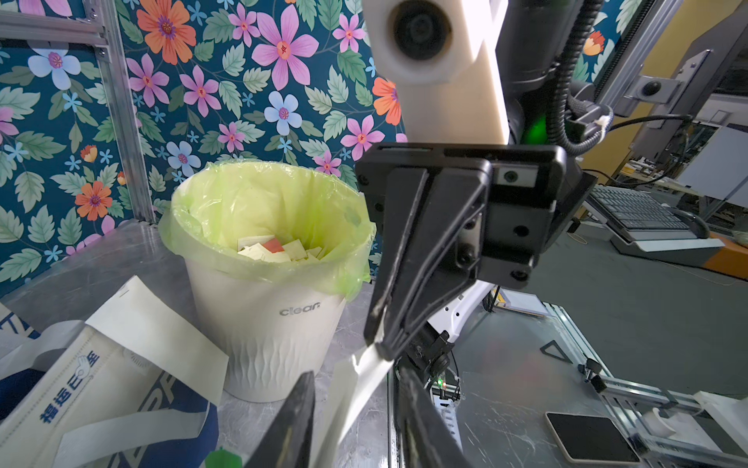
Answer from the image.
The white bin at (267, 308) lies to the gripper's left.
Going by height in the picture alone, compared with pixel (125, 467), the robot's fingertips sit higher.
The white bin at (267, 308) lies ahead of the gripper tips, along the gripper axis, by 17.1 cm.
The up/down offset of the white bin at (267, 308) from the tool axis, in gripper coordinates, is 11.8 cm down.
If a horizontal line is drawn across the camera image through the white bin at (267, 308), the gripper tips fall below it.
